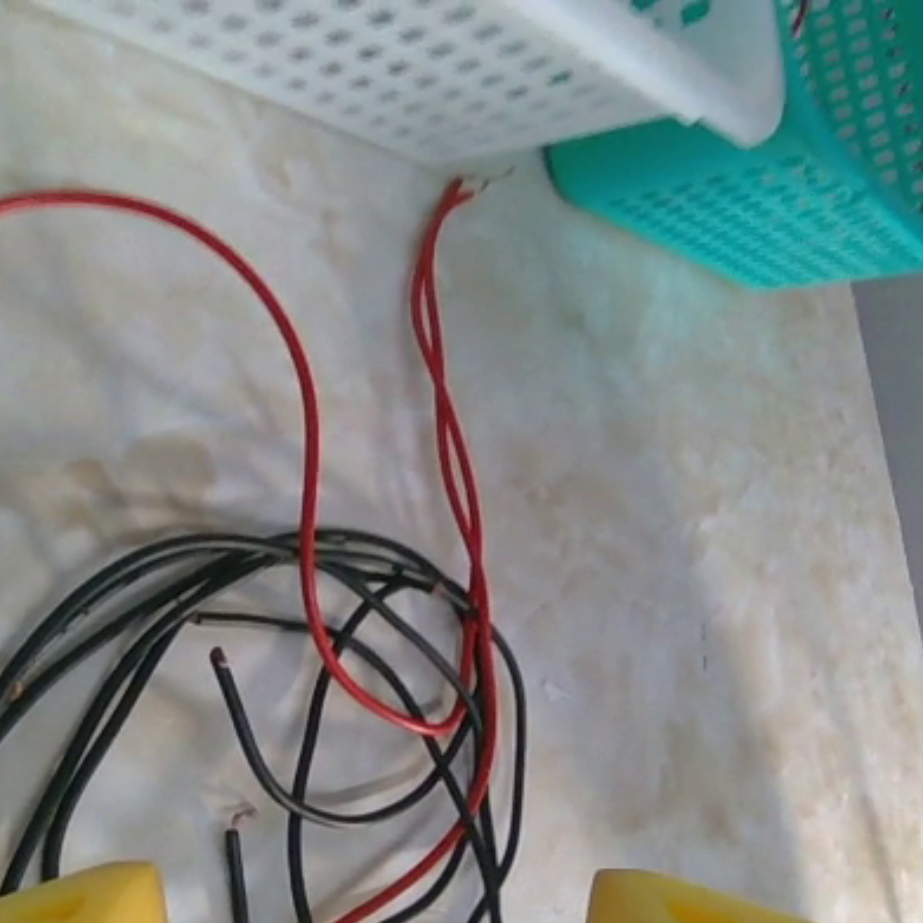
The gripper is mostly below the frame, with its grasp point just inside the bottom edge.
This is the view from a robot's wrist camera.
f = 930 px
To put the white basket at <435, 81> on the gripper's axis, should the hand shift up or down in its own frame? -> up
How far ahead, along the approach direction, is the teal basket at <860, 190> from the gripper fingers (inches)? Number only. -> 10.6
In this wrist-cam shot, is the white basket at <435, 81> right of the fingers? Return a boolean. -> true
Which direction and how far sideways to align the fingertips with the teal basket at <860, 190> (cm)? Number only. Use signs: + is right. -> 16.4
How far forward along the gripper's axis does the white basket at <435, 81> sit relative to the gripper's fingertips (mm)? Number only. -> 201
